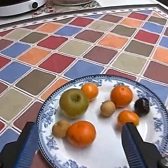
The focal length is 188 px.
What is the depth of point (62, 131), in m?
0.27
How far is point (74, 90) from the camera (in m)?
0.30
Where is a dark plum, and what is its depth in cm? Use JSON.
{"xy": [142, 106], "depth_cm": 29.1}
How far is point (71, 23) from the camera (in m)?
0.61
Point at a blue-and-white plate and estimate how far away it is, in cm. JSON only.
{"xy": [106, 164], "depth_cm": 23.8}
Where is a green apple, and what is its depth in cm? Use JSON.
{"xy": [74, 103], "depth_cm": 28.4}
